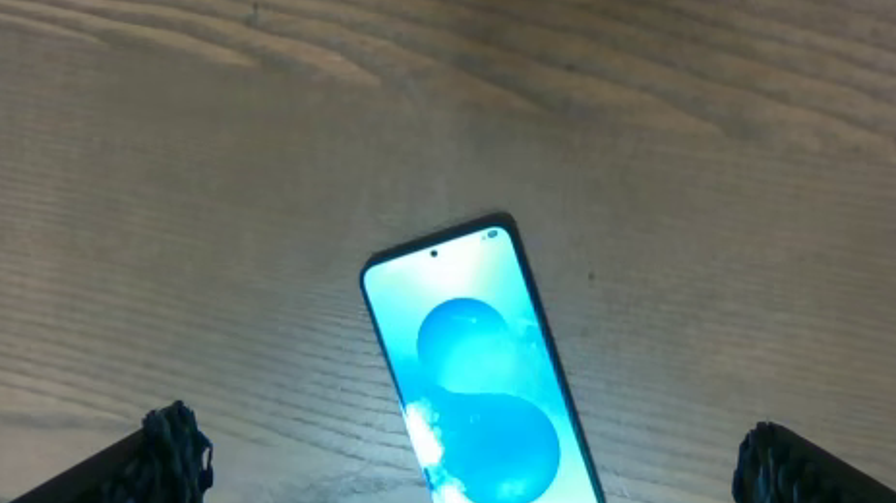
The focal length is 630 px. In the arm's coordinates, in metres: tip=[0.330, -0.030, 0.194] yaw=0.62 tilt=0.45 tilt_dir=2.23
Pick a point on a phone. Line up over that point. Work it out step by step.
Phone: pixel (457, 316)
Where the gripper would land: (476, 307)
Error right in the picture ≈ -0.008 m
Error up in the picture ≈ -0.004 m
Picture right, in the arm's axes = (cos(yaw), sin(yaw)) = (cos(0.62), sin(0.62)) = (0.814, 0.581)
Picture up, in the arm's axes = (-sin(yaw), cos(yaw)) = (-0.581, 0.814)
Move = error right × picture right + error up × picture up = -0.008 × (0.814, 0.581) + (-0.004) × (-0.581, 0.814) = (-0.004, -0.008) m
New position = tip + move = (0.330, -0.030) + (-0.004, -0.008) = (0.326, -0.038) m
Distance to move = √((-0.004)² + (-0.008)²) = 0.009 m
Lined up before moving (within 0.02 m)? 0.009 < 0.02, so yes
